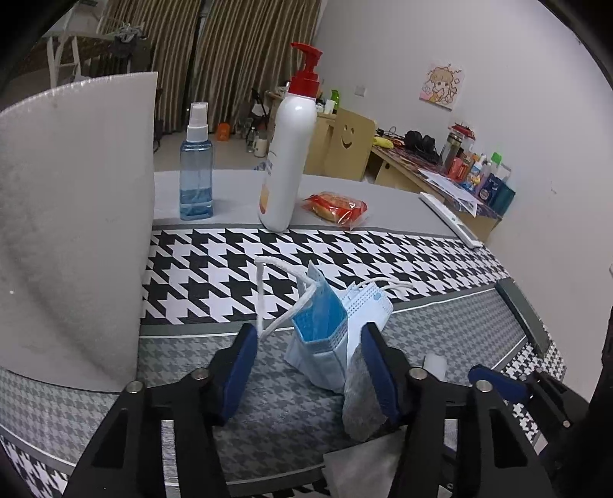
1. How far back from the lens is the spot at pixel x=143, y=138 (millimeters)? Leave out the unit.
125
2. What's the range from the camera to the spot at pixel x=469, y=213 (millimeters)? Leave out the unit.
636
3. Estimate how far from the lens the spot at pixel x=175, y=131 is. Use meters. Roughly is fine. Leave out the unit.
2.66
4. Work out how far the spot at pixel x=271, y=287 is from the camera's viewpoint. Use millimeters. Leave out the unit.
203
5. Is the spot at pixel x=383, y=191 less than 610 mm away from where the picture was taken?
Yes
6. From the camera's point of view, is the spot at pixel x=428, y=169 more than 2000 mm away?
No
